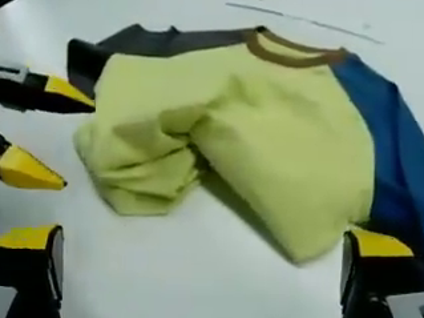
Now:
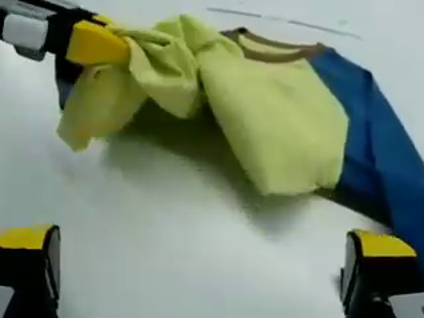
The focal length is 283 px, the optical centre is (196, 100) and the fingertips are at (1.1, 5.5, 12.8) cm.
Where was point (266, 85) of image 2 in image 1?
[286, 94]
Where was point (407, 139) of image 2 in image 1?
out of view
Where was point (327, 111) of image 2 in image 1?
[349, 124]
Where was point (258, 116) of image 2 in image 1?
[277, 128]
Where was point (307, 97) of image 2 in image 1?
[329, 108]
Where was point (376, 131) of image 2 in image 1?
[404, 149]
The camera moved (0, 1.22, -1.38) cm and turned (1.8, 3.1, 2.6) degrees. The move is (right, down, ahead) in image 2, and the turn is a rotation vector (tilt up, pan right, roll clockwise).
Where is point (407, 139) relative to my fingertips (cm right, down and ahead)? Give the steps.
Same point in image 1: out of view, so can't triangulate
Depth ≈ 19.3 cm
Right of the camera ≈ 18.3 cm
Down from the camera ≈ 3.3 cm
From the fingertips = (right, down, depth) − fingertips = (18.3, 3.3, 19.3) − (1.1, 5.5, 12.8) = (17.2, -2.2, 6.5) cm
Between the fingers? no
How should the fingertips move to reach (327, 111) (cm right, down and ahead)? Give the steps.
Same point in image 1: (349, 124)
Lens distortion: too large to triangulate
Depth ≈ 23.1 cm
Right of the camera ≈ 11.6 cm
Down from the camera ≈ 0.9 cm
From the fingertips = (right, down, depth) − fingertips = (11.6, 0.9, 23.1) − (1.1, 5.5, 12.8) = (10.5, -4.6, 10.3) cm
Between the fingers? no
